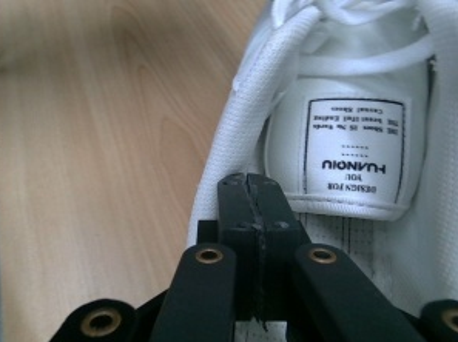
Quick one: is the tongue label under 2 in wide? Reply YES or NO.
YES
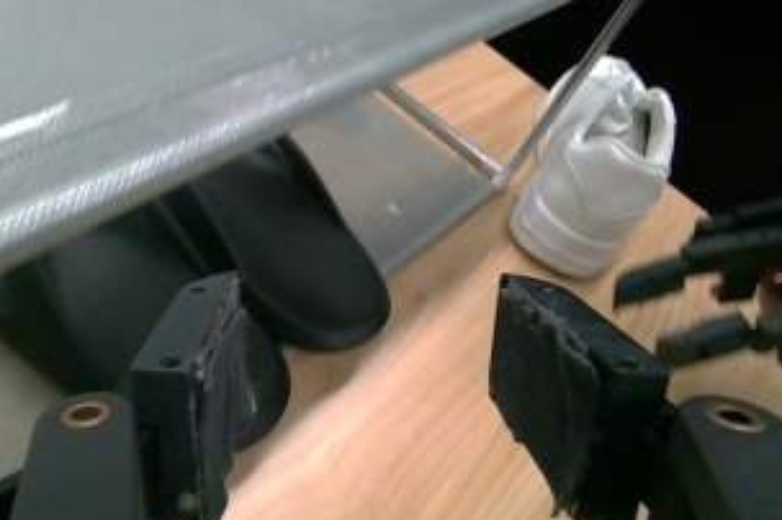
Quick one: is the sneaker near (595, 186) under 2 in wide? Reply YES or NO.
NO
